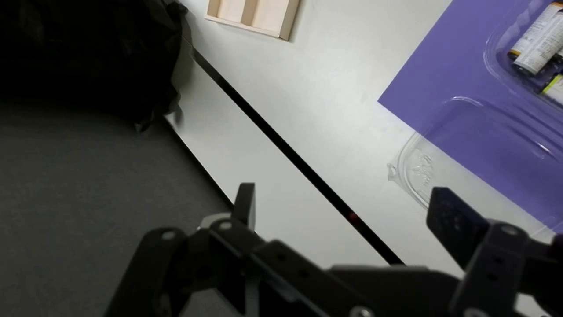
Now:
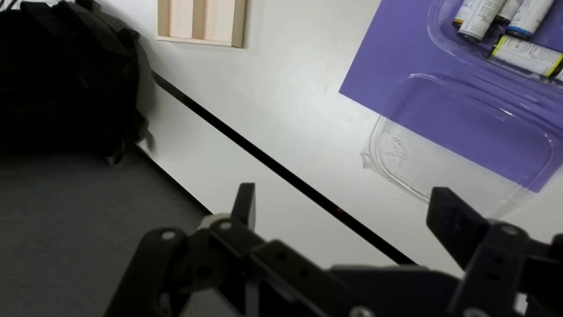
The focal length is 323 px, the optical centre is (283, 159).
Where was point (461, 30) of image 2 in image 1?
[516, 61]
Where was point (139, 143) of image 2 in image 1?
[167, 116]
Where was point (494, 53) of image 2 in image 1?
[545, 91]
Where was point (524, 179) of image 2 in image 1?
[551, 220]
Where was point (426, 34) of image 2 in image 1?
[478, 59]
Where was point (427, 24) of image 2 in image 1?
[483, 51]
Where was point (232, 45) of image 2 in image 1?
[279, 36]
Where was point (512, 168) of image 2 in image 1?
[540, 207]
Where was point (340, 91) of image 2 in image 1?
[379, 101]
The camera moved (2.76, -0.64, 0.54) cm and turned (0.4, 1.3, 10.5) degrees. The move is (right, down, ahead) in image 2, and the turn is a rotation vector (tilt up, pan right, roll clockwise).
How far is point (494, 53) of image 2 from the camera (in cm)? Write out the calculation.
In image 1: (545, 91)
Lens distortion: small
Without the rotation = (545, 91) rotated by (-0.4, -1.3, -10.5) degrees = (517, 49)
Parallax in x = 517 - 494 = 23 px
Pixels from centre = 517 - 283 = 234 px
Depth = (focal length * move right - pixels from centre * move ahead) / parallax = (323 * 2.76 - 234 * 0.54) / 23 = (891.48 - 126.36) / 23 = 765.12 / 23 = 33.3 cm
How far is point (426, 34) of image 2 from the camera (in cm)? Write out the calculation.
In image 1: (478, 59)
Lens distortion: small
Without the rotation = (478, 59) rotated by (-0.4, -1.3, -10.5) degrees = (447, 30)
Parallax in x = 447 - 426 = 21 px
Pixels from centre = 447 - 283 = 164 px
Depth = (focal length * move right - pixels from centre * move ahead) / parallax = (323 * 2.76 - 164 * 0.54) / 21 = (891.48 - 88.56) / 21 = 802.92 / 21 = 38.2 cm
